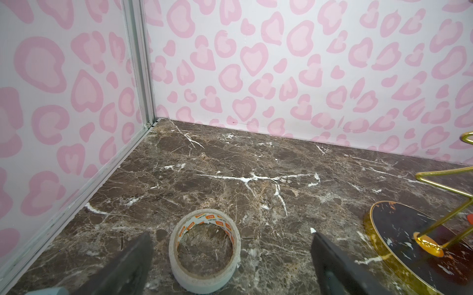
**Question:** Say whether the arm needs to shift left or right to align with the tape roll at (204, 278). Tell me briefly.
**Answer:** From what I can see, left.

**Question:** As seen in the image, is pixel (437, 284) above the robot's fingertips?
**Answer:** No.

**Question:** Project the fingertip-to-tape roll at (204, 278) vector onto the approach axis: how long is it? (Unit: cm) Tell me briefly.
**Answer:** 4.3 cm or so.

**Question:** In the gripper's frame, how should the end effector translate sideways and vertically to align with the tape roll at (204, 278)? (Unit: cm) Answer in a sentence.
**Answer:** It's 2.7 cm left and 11.8 cm down.

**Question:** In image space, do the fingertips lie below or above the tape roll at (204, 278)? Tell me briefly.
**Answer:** In the image, the fingertips are above the tape roll at (204, 278).

